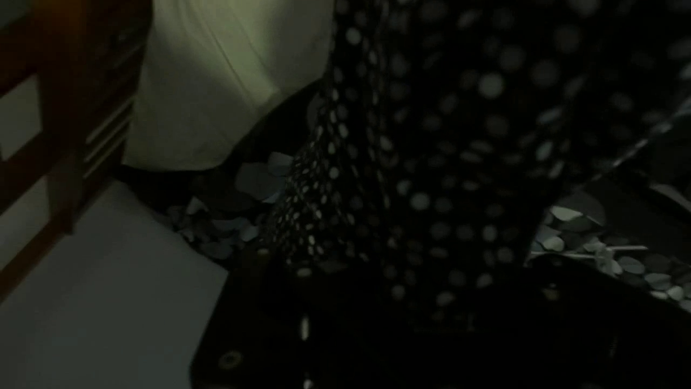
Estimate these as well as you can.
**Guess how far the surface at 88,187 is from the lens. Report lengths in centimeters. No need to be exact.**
87 centimeters from the camera.

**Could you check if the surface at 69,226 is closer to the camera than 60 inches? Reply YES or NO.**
YES.

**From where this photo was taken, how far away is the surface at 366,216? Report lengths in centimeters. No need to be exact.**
Estimated at 12 centimeters.

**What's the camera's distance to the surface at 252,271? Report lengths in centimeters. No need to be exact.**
It's roughly 12 centimeters from the lens.

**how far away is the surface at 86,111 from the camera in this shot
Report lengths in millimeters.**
About 632 millimeters.

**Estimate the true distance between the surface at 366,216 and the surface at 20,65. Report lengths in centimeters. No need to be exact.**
They're about 61 centimeters apart.

